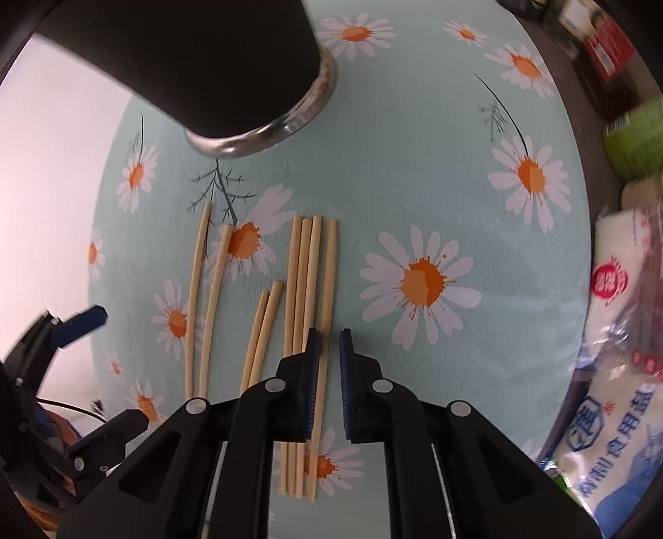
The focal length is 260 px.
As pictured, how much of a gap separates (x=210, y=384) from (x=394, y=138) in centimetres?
18.8

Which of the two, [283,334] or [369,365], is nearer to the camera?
[369,365]

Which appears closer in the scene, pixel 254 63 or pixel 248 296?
pixel 254 63

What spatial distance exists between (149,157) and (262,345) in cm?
18.0

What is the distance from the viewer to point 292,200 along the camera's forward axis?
0.133 meters

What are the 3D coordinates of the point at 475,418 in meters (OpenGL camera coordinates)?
(0.045, -0.044, -0.060)

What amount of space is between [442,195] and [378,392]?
100 millimetres

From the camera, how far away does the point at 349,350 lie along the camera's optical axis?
10.2cm

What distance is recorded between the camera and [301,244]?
0.131 meters

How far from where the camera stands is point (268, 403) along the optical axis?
6.7cm

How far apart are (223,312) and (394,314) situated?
9.7 cm

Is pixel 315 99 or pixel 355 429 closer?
pixel 355 429

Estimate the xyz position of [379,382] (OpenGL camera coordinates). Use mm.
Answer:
(17, -36, -81)

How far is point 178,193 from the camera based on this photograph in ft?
0.489

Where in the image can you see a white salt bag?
(613, 373)

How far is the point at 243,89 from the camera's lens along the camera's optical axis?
0.308 feet

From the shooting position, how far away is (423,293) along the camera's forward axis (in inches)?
4.78

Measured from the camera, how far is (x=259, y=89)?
99 mm
